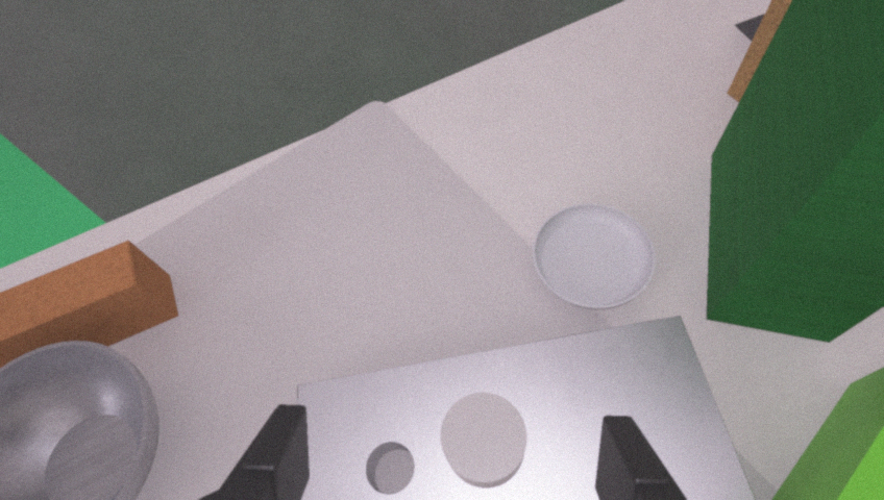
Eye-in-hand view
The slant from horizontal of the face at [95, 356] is 72°.
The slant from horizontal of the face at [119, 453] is 0°.
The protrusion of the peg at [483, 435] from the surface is 2.1 cm.
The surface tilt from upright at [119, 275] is 90°.
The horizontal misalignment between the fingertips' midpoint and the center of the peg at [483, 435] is 1.6 cm.
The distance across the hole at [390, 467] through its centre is 2.0 cm.
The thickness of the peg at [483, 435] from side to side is 3.3 cm.
